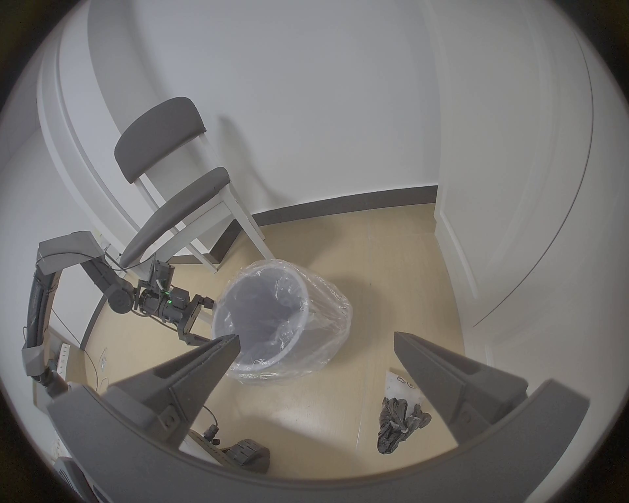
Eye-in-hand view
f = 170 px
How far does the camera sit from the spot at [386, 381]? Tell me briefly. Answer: Along the camera's viewing axis, the spot at [386, 381] is 31.9 cm out.
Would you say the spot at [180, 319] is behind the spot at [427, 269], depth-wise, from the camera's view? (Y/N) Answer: N
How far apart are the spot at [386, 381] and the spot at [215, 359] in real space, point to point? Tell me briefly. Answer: The spot at [215, 359] lies at a distance from the spot at [386, 381] of about 42.0 cm.
